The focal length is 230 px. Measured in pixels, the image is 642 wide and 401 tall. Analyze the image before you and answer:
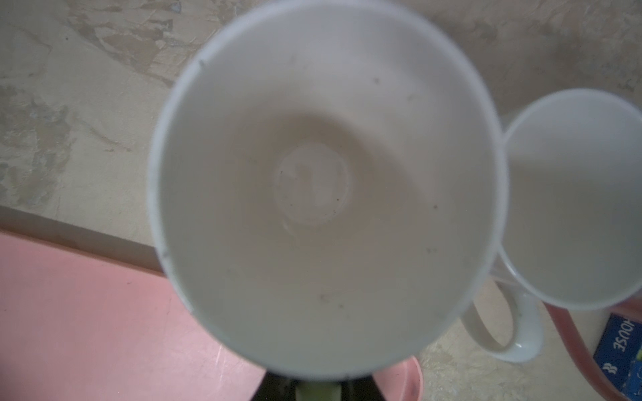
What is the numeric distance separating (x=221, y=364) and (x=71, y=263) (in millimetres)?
135

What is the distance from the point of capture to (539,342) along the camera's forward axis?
0.099 metres

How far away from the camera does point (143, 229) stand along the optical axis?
0.177 metres

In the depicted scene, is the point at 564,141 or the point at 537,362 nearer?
the point at 564,141

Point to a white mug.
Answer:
[572,201]

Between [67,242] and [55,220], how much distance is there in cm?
1.8

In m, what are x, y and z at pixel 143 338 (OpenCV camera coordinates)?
(-0.134, 0.101, 0.173)

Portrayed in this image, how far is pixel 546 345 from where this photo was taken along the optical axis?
195mm

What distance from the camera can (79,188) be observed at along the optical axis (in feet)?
0.574

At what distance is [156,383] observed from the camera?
17.4cm

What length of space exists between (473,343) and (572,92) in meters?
0.189

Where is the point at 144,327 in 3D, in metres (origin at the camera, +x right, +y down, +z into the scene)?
(-0.133, 0.094, 0.174)

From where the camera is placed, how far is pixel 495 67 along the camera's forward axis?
0.196m

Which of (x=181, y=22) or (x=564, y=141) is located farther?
(x=181, y=22)

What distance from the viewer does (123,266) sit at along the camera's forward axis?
0.169 m

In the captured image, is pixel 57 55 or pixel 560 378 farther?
pixel 560 378

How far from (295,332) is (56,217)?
0.224m

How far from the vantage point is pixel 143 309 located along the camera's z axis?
174 mm
